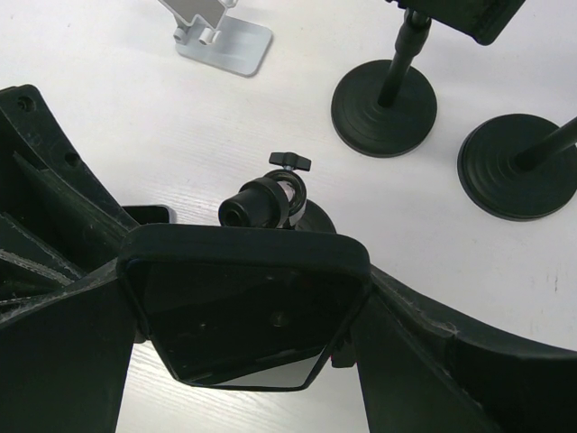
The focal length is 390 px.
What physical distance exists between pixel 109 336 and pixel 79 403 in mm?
21

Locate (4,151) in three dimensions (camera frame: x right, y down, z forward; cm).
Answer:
(-13.0, -3.0, 16.4)

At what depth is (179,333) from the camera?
0.126 m

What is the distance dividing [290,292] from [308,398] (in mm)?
323

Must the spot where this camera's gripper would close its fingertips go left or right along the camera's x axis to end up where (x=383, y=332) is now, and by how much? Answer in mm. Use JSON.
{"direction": "right", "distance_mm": 42}

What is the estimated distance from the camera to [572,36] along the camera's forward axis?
1.487ft

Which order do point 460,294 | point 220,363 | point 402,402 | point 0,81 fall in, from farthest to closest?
1. point 0,81
2. point 460,294
3. point 220,363
4. point 402,402

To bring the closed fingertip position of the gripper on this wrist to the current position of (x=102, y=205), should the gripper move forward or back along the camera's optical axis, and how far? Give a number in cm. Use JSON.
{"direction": "forward", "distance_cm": 2.1}

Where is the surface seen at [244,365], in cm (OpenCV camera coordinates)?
(-1.6, 5.5, 14.2)

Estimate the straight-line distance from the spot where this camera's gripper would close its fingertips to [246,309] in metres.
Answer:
0.033

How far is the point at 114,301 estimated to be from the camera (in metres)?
0.108

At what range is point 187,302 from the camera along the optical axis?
114 millimetres

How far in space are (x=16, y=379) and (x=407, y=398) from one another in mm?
79

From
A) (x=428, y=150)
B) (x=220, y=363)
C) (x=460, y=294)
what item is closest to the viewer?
(x=220, y=363)

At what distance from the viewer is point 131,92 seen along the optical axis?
18.36 inches

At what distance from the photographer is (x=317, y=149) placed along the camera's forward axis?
44.1cm

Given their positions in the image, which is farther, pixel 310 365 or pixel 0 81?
pixel 0 81

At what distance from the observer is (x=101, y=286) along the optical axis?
0.331 ft

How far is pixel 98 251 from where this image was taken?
0.173 m

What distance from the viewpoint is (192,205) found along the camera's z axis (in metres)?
0.434

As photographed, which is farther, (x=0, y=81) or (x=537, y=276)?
(x=0, y=81)

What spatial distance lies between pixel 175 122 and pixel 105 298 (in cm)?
38.9

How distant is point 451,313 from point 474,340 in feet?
0.070

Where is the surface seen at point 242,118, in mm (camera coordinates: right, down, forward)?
(-54, -115, 453)

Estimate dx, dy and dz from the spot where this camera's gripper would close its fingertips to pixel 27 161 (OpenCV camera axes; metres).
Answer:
(-0.102, -0.043, 0.018)

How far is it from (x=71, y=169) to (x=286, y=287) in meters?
0.125
